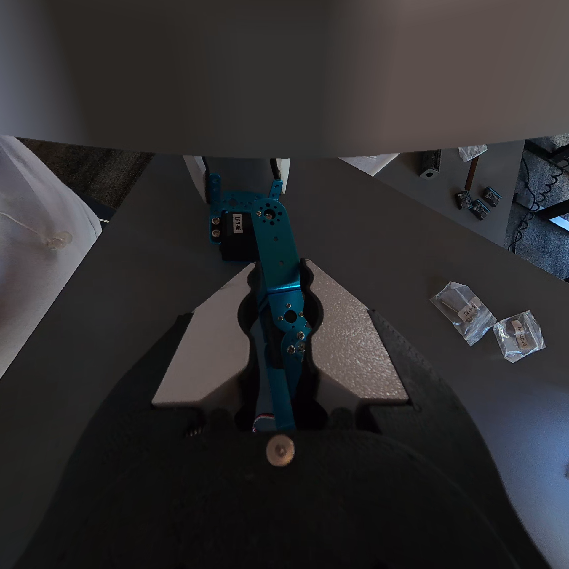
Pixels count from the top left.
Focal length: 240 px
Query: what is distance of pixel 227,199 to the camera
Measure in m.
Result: approximately 0.200m
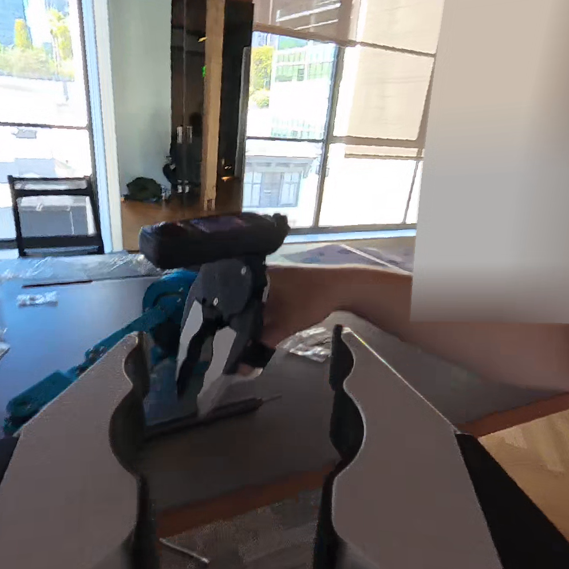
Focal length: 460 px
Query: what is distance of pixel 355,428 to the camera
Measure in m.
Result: approximately 0.093m
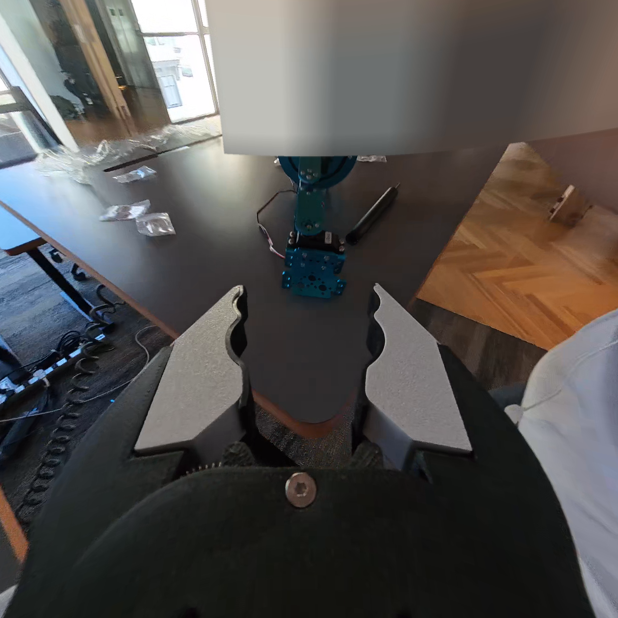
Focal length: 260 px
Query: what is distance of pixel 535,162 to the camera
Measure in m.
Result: approximately 3.430m
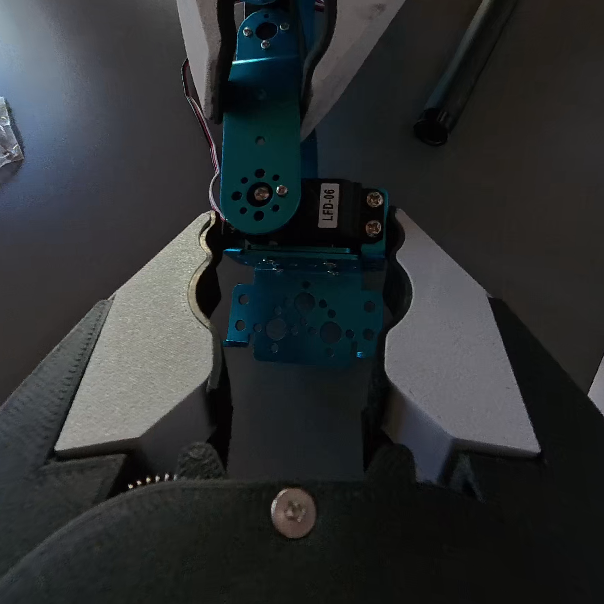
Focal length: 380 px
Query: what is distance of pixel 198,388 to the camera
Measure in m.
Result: approximately 0.074m
